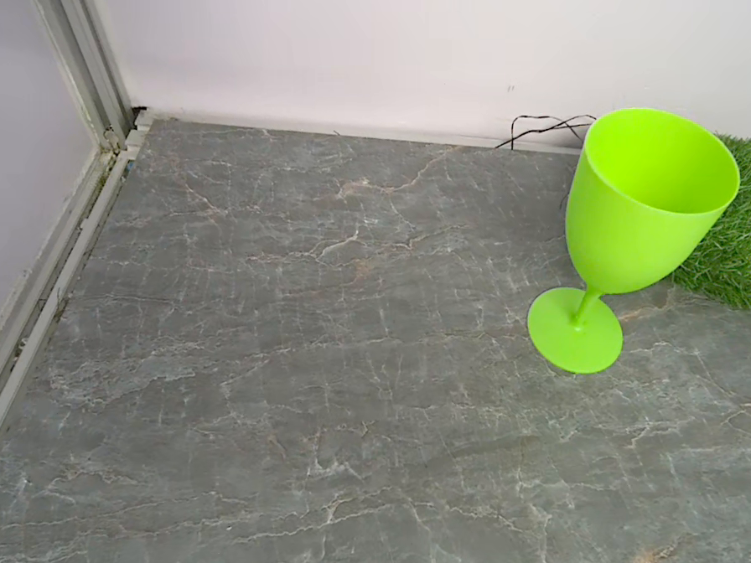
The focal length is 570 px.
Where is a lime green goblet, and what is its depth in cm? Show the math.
Pixel: (658, 172)
Edges: (532, 340), (691, 122)
Span in pixels = √((691 − 532)² + (340 − 122)²) = 270 px
Real span ≈ 18.1 cm
Depth = focal length × real span ÷ span in pixels = 570 × 18.1 ÷ 270 = 38.2 cm
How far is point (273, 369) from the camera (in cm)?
41.1
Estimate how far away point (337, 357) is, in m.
0.42
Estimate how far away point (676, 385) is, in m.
0.42
